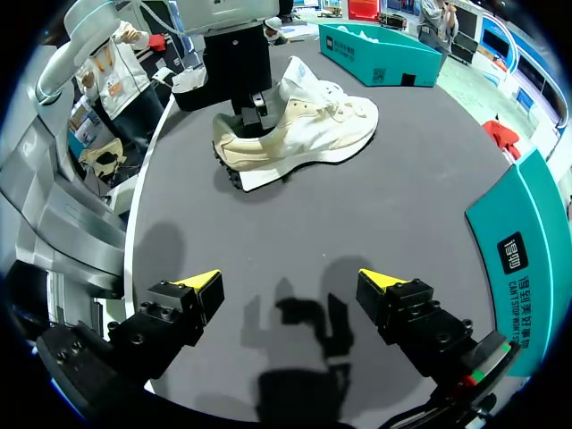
* **distance between the whole shoe at pixel (304, 134) and point (366, 253):** 177 mm
* **camera depth of point (366, 253):** 227 mm
* **camera depth of point (163, 206):** 316 mm
* **more distant of the whole shoe at pixel (304, 134) / point (375, 123):** point (375, 123)
* **sensor-to-point (332, 243) distance:** 241 mm
